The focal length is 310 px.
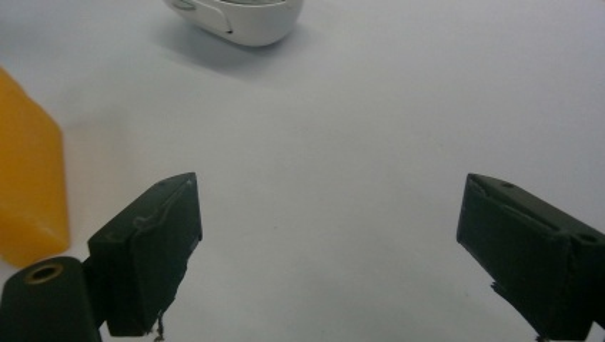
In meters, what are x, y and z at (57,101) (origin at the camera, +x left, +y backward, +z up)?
(0.198, -0.250, 0.056)

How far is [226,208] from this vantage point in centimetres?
18.8

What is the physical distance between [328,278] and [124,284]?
11.7 centimetres

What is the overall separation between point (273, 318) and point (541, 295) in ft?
0.389

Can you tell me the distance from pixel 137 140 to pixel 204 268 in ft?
0.373

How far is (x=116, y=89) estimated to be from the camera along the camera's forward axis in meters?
0.255

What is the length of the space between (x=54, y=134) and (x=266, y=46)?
176 millimetres

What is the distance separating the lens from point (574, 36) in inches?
10.55

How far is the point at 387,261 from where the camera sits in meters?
0.166

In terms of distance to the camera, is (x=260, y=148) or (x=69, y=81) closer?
(x=260, y=148)

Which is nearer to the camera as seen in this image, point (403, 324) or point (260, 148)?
point (403, 324)

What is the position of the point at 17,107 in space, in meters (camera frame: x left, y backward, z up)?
(0.169, -0.184, 0.038)

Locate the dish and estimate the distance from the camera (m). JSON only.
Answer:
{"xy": [239, 17], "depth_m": 0.225}

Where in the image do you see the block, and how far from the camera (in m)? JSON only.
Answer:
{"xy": [27, 177], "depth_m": 0.165}

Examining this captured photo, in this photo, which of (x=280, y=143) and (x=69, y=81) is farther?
(x=69, y=81)

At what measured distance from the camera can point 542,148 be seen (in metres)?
0.202

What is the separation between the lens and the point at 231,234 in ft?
0.587

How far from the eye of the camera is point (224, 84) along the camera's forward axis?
251 millimetres

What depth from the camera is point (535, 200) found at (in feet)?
0.247
